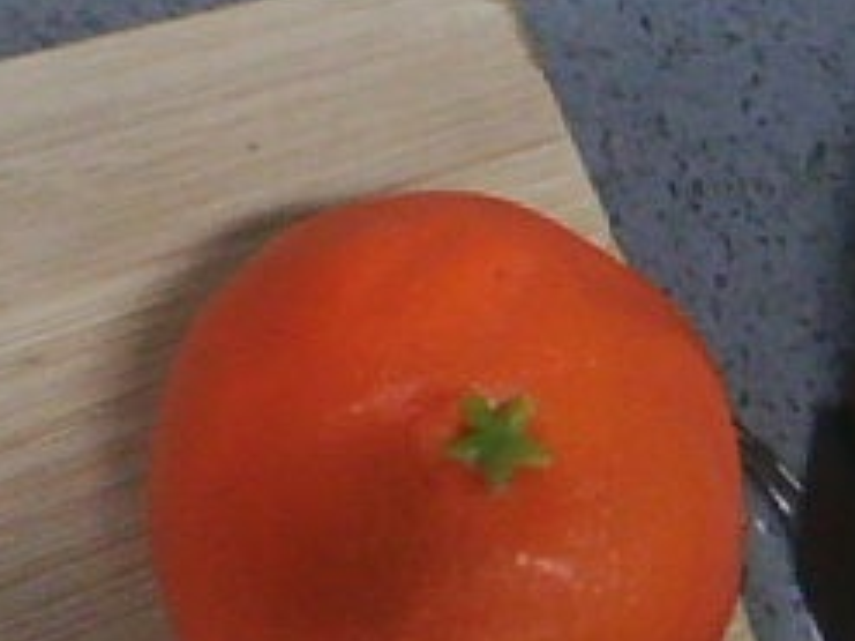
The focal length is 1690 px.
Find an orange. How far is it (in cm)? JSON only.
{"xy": [444, 476], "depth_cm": 18.1}
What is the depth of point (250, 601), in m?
0.182
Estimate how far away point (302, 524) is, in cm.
18.2
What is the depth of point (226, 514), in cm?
18.7
